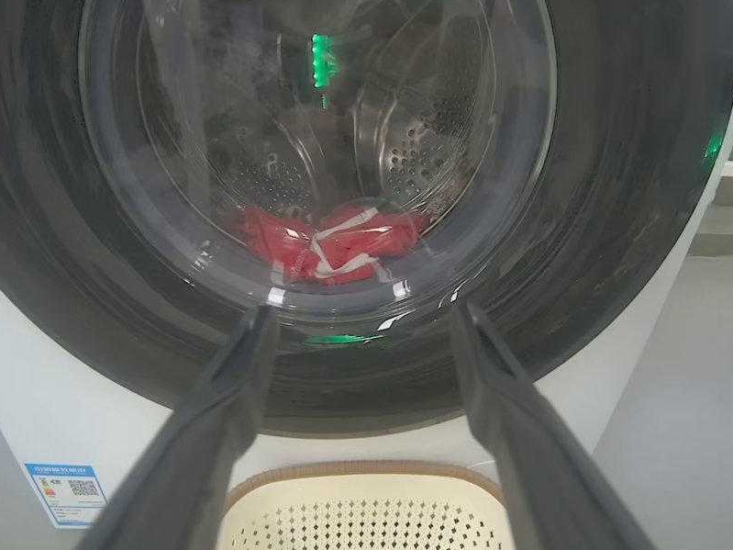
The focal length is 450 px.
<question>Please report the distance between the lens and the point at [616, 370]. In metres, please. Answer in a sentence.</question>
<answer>The distance between the lens and the point at [616, 370] is 0.418 metres.</answer>
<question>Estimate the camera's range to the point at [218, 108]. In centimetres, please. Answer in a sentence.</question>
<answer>From the viewpoint of this photo, the point at [218, 108] is 33.7 centimetres away.</answer>
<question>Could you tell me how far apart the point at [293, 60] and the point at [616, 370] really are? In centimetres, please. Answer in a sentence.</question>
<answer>The actual distance between the point at [293, 60] and the point at [616, 370] is close to 39.0 centimetres.</answer>
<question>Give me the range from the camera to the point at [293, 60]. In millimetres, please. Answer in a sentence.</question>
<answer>From the viewpoint of this photo, the point at [293, 60] is 321 millimetres away.</answer>
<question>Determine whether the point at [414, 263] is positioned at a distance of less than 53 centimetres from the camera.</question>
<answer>yep</answer>
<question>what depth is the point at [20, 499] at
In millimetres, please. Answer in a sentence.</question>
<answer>The point at [20, 499] has a depth from the camera of 539 millimetres.</answer>
